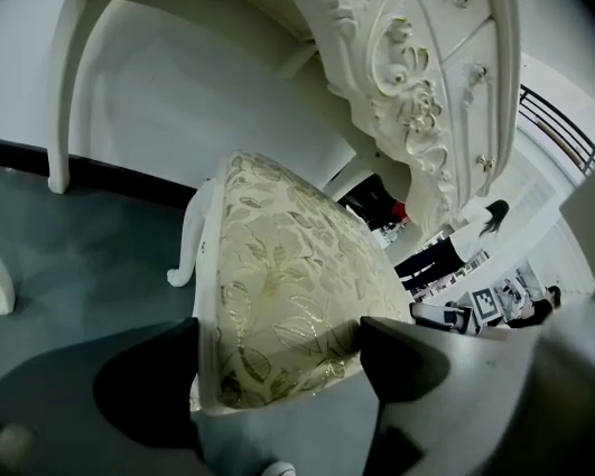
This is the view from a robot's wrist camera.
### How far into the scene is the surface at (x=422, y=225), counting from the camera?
29.8 cm

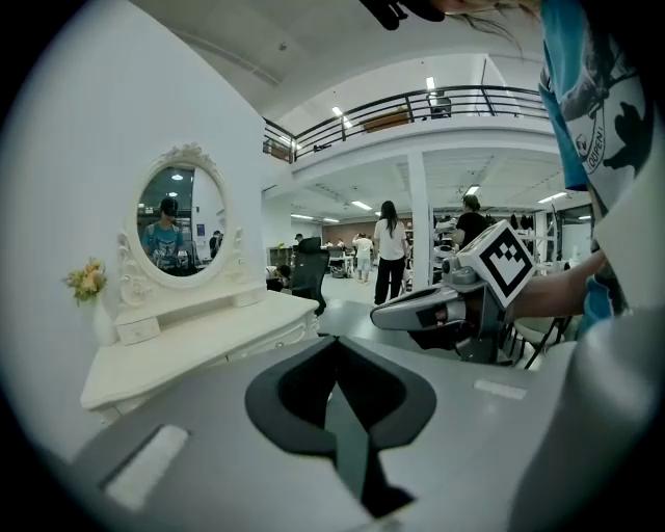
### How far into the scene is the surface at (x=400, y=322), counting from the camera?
15.7 cm

